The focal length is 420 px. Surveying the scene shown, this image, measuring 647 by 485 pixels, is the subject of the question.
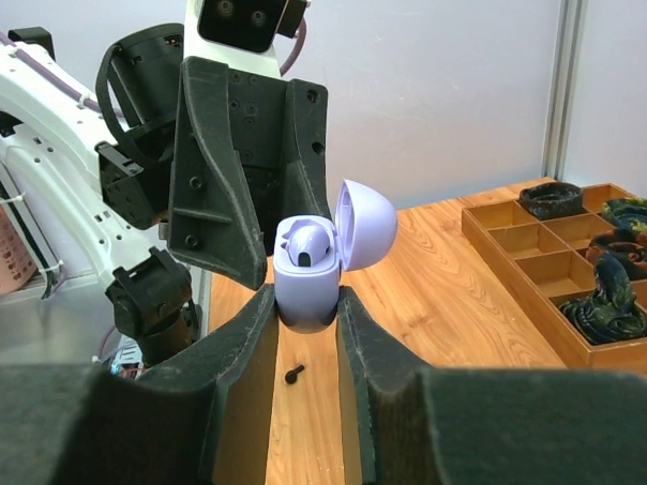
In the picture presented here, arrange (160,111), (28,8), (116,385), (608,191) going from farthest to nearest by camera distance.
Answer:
(608,191)
(28,8)
(160,111)
(116,385)

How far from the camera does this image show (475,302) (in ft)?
1.856

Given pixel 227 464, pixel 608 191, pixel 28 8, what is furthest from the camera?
pixel 608 191

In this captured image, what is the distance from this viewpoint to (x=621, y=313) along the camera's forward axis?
41.5cm

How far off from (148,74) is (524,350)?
0.470 metres

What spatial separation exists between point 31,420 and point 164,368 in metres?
0.047

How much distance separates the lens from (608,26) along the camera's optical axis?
0.681 m

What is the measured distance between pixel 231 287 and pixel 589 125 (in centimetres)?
71.9

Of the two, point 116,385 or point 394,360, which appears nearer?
point 116,385

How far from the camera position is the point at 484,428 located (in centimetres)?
3.1

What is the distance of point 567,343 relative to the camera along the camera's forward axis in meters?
0.444

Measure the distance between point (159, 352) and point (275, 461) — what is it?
204mm

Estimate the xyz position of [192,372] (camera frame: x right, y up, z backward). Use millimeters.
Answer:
(-23, -23, -74)

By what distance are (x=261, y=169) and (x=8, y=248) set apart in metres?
0.749

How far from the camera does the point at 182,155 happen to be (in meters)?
0.206

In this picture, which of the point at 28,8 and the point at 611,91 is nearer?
the point at 28,8

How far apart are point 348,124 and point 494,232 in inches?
12.88

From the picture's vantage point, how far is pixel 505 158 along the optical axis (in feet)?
2.836

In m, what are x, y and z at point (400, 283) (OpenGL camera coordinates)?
(0.116, -0.061, -0.630)

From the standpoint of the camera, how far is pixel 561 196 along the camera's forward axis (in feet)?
2.143

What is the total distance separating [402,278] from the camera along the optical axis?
2.091 ft

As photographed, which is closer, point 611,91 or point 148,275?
point 148,275

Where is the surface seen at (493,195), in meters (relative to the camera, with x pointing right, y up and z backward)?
(0.343, 0.095, -0.835)
